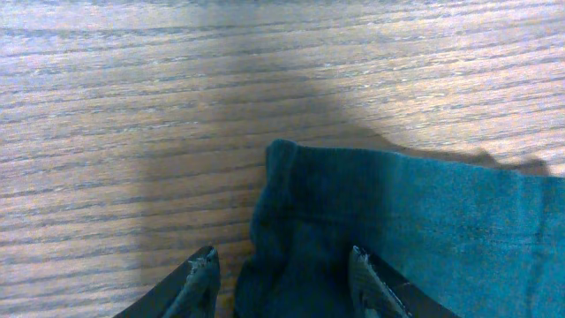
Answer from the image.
- Tell me if pixel (440, 97) is beyond 5 cm from the camera. True or false?
- True.
- the camera and pixel (452, 204) less than 20 cm apart? True or false?
- True.
- What depth does the camera see pixel (324, 187) at?
- 10.1 cm.
- Could you tell me how far apart pixel (452, 204) and pixel (440, 97) really are?
- 4.1 cm.
- Give an estimate of the distance between pixel (416, 258) and pixel (429, 178).
- 2.9 cm.
- Camera distance of pixel (365, 99)?
- 10.9 cm.
